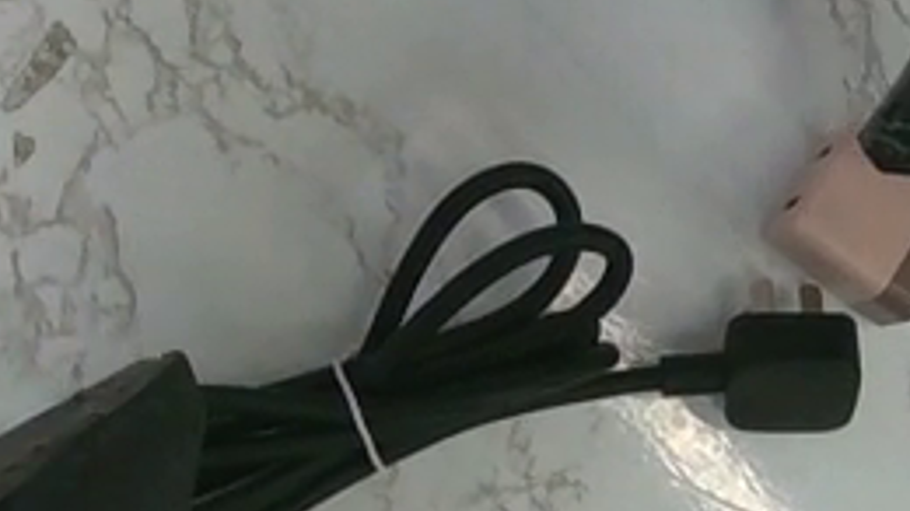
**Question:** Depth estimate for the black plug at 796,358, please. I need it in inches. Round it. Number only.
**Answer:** 14

